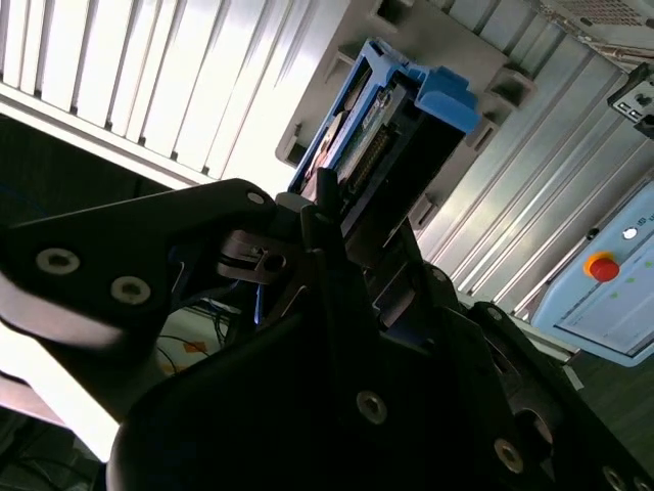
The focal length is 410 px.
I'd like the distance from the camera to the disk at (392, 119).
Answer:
Roughly 5.1 in
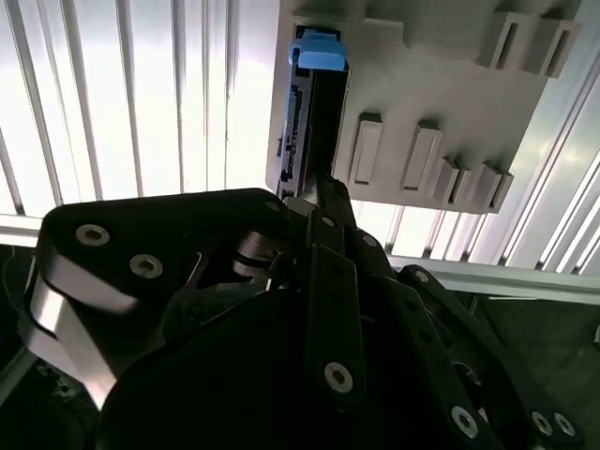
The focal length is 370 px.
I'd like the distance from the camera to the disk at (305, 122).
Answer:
Roughly 5.9 in
